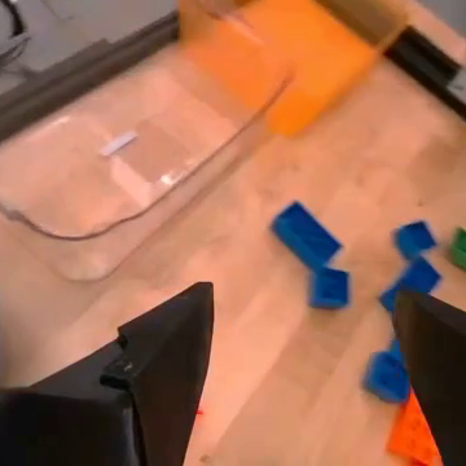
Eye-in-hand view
**Question:** Is the width of the blue block near <304, 234> greater than 2 centimetres? (yes/no)
**Answer:** Yes.

**Question:** Move the orange block near <410, 444>, not the camera: which way, horizontally, gets it centred in the image?
**Answer:** Left.

**Question:** If the robot picked up the orange block near <410, 444>, which horizontal direction would it need to carry it to reach the blue block near <304, 234>?
**Answer:** Left.

**Question:** Direction in the image for moving the orange block near <410, 444> to the blue block near <304, 234>? Answer up or down.
**Answer:** Up.

